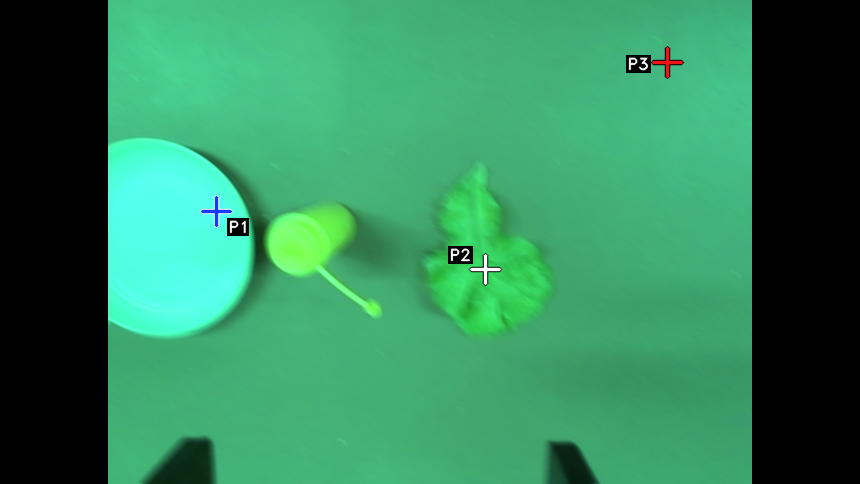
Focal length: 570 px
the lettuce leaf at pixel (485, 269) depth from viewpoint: 0.570 m
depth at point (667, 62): 0.545 m
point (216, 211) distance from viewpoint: 0.572 m
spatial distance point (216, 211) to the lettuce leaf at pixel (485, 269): 0.278 m
